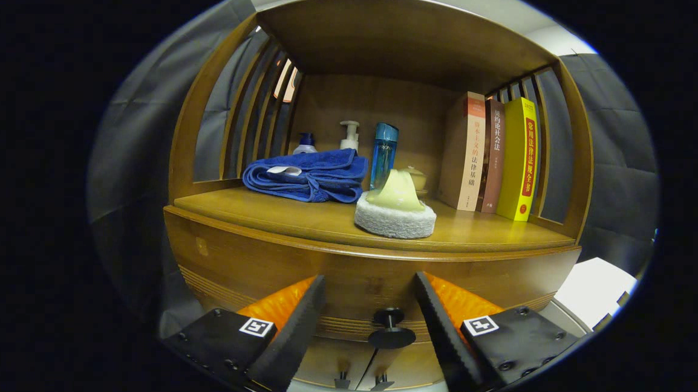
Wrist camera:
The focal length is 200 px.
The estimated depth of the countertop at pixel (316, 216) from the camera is 21 centimeters.
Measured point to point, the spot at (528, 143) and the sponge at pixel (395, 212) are 32 centimeters apart.
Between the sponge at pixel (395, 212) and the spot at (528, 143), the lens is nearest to the sponge at pixel (395, 212).
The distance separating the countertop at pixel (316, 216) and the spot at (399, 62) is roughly 47 centimeters.
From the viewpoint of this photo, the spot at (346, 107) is 50 centimeters away.
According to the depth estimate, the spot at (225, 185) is 29 centimeters from the camera.
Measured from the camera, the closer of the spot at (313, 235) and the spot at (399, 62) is the spot at (313, 235).
